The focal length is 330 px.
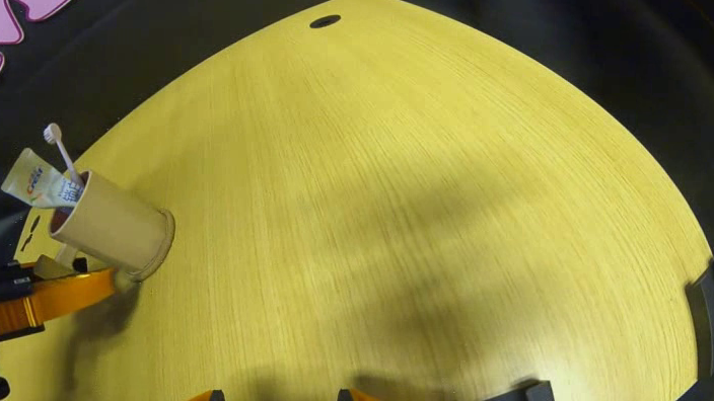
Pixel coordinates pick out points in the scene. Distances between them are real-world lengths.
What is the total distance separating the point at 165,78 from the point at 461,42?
55.2 cm

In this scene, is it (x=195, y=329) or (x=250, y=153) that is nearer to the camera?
(x=195, y=329)

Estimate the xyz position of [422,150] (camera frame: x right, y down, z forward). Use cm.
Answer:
(5.2, -4.5, 25.0)

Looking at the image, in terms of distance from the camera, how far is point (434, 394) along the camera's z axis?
0.480ft

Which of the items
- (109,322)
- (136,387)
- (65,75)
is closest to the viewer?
(136,387)

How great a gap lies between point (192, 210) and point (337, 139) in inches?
6.53

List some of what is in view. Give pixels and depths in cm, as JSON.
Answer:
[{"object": "cup", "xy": [112, 227], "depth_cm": 22.9}]

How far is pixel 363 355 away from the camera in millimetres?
172

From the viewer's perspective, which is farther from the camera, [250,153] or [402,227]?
[250,153]

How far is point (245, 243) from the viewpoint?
252 millimetres

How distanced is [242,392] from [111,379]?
0.176 m

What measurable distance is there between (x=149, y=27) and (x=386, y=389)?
668 mm

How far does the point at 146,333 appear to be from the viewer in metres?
0.228

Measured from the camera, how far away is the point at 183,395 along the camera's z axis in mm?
182

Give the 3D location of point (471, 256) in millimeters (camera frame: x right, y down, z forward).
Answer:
(71, 35, 189)

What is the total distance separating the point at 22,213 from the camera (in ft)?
1.870

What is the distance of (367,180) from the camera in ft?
0.818

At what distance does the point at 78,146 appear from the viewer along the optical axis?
553 mm
